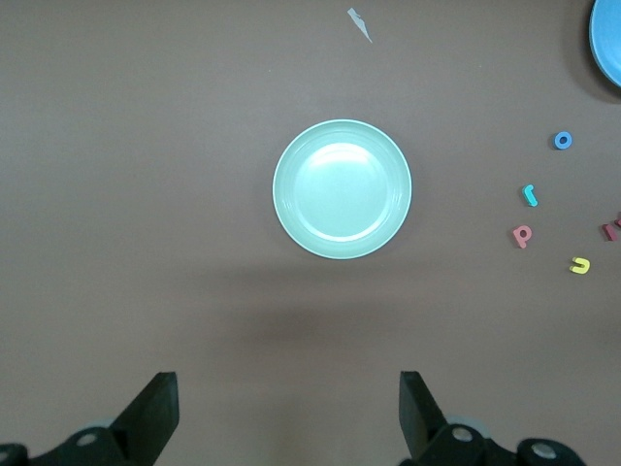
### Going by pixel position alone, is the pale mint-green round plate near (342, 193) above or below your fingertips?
Above

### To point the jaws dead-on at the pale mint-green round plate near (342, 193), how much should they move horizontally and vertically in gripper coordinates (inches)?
Right 2.0 in and up 3.6 in

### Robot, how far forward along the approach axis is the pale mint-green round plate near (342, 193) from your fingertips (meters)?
0.402 m

